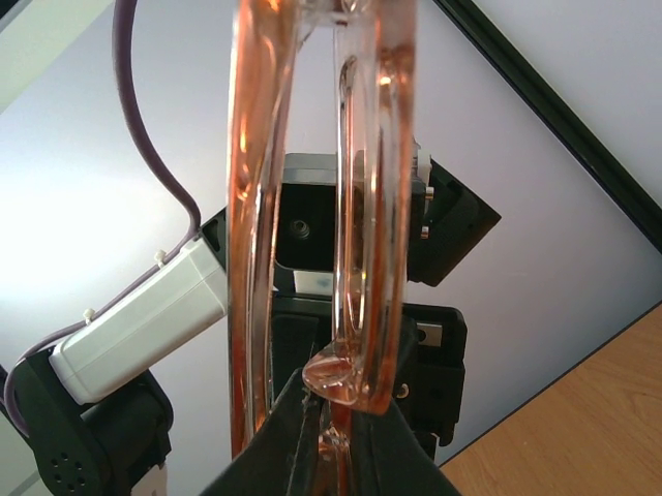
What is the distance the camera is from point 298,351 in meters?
0.155

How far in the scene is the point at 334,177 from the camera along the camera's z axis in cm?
14.6

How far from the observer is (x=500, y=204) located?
633 mm

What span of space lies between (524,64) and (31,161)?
2.825 ft

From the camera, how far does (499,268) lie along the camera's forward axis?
0.639 metres

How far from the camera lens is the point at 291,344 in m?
0.157

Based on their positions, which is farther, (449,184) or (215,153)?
(215,153)

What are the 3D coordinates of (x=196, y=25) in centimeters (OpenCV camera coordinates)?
(-22.8, -37.4, 67.8)

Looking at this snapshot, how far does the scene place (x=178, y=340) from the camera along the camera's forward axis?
0.292 meters

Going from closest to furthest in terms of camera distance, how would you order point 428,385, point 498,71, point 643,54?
point 428,385 < point 643,54 < point 498,71

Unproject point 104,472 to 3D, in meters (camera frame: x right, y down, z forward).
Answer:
(-0.176, 0.177, 0.312)

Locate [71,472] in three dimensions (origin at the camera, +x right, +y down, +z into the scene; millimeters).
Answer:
(-203, 178, 314)

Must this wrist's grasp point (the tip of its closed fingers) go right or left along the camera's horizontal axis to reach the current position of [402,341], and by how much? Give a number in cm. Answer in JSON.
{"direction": "right", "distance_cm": 2.7}

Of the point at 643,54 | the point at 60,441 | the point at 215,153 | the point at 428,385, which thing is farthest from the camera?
the point at 215,153

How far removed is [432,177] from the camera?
0.225 m

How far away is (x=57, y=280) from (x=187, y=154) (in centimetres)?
34.8

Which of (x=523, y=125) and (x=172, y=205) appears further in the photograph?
(x=172, y=205)

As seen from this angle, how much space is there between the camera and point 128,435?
339 mm

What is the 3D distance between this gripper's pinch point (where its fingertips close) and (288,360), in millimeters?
61

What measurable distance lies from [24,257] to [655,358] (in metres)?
0.996

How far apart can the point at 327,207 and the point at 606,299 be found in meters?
0.645

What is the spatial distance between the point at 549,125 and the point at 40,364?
0.696 meters

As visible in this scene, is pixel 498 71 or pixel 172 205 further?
pixel 172 205

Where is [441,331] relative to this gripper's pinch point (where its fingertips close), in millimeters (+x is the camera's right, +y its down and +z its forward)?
(46, 4, 77)

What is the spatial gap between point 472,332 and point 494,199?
214 mm

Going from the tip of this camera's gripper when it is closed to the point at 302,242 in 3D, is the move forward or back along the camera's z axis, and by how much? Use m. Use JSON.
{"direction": "forward", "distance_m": 0.064}

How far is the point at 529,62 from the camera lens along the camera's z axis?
1.992ft
